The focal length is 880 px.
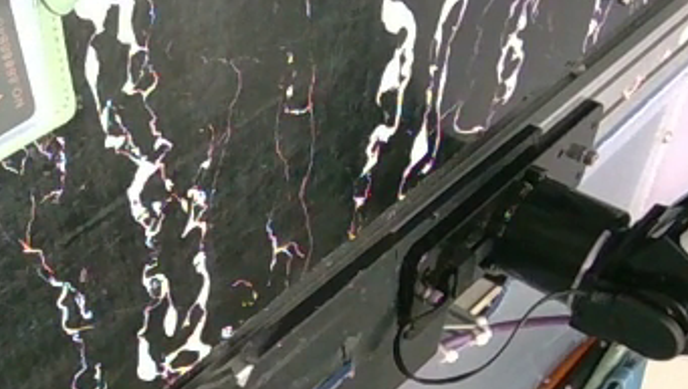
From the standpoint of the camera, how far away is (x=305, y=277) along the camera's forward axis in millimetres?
406

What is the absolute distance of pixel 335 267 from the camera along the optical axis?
428 millimetres

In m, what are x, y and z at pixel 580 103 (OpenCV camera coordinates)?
(0.141, -0.053, 0.595)

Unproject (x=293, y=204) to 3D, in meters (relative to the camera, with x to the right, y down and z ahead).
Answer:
(-0.022, 0.004, 0.367)

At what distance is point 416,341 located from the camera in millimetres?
553

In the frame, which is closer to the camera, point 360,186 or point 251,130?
point 251,130

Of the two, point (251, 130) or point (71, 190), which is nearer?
point (71, 190)

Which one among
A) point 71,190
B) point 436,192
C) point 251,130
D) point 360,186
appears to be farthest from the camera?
point 436,192

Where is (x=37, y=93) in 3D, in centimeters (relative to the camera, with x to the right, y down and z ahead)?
(-7.7, -2.6, 21.5)

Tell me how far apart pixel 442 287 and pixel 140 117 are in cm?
29.7

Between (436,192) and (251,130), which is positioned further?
(436,192)

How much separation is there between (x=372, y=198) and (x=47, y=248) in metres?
0.196

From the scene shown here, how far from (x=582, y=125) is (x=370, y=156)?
0.240 metres

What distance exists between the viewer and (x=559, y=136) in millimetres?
582

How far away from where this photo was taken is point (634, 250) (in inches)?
19.27

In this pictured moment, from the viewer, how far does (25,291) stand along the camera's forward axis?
256 mm

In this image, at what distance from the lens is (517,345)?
756 millimetres

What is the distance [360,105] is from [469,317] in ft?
0.841

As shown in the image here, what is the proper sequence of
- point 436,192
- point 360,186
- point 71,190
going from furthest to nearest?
point 436,192, point 360,186, point 71,190

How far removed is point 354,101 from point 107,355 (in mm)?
145

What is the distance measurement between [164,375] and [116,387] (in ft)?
0.090

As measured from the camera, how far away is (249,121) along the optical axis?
0.317m

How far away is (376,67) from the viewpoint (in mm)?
374
